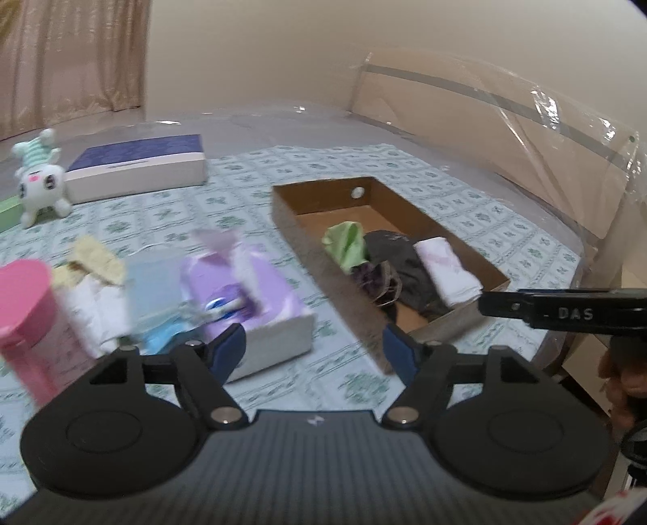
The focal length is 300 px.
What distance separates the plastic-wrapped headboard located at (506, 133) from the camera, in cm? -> 104.0cm
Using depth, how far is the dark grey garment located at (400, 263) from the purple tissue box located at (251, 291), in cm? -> 23.8cm
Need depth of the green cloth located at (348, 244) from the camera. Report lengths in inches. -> 16.4in
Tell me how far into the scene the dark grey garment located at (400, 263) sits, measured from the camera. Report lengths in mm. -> 411mm
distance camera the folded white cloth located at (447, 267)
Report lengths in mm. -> 388mm
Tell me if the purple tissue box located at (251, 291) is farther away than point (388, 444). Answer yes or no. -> yes
